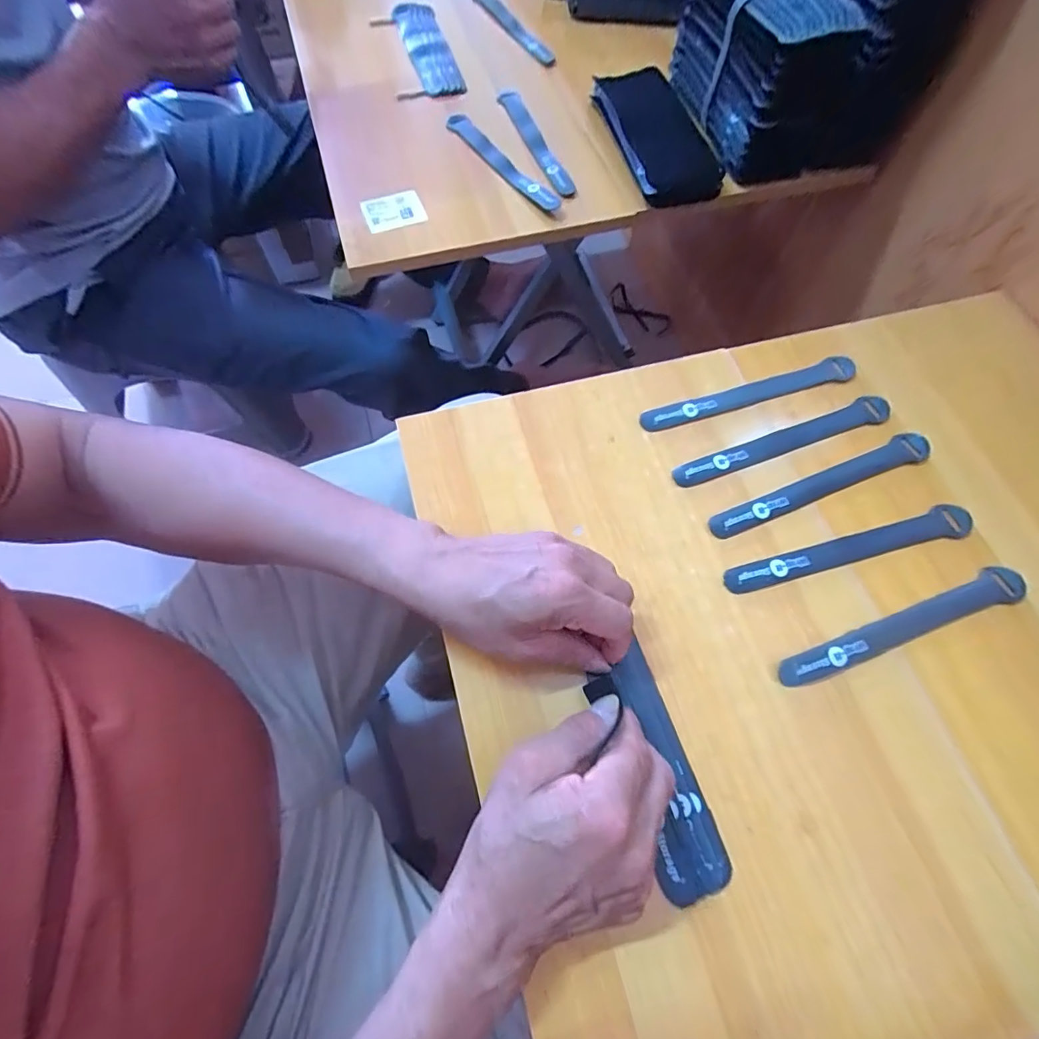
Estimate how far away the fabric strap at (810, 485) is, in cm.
39.8
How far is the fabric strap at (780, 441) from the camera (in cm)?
41.2
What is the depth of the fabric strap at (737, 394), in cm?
43.1
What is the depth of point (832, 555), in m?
0.374
